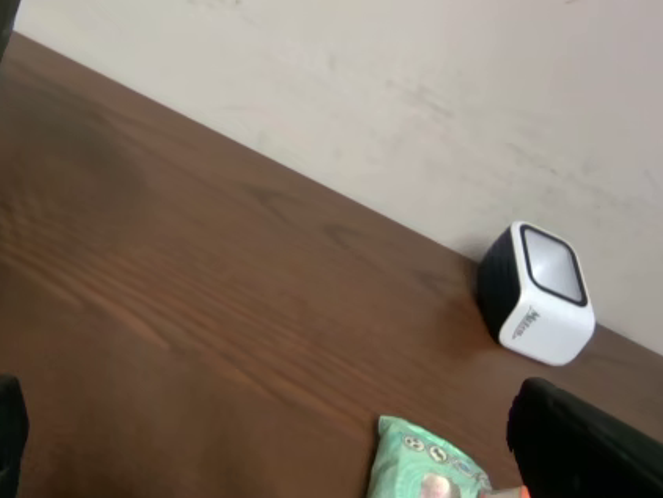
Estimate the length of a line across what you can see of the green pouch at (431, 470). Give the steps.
Physical span ≈ 6.9 cm
Edge pixels: (375, 461), (487, 480)
Span in the image = √((487 − 375)² + (480 − 461)²) = 114 px
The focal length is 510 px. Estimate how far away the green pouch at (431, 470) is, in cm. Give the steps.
Distance from the camera = focal length × physical span ÷ span in the image = 510 × 6.9 ÷ 114 = 30.9 cm
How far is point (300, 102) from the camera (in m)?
0.581
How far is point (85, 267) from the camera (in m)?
0.341
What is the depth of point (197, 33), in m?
0.567
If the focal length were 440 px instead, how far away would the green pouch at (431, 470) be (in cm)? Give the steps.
Distance from the camera = focal length × physical span ÷ span in the image = 440 × 6.9 ÷ 114 = 26.6 cm
